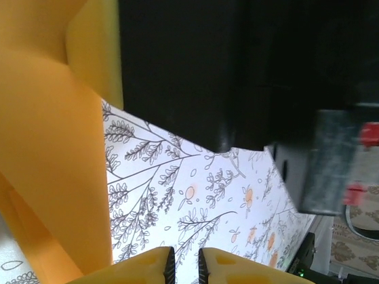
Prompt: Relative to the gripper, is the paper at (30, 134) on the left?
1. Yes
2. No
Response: 1

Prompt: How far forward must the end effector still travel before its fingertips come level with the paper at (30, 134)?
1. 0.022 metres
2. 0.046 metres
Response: 1

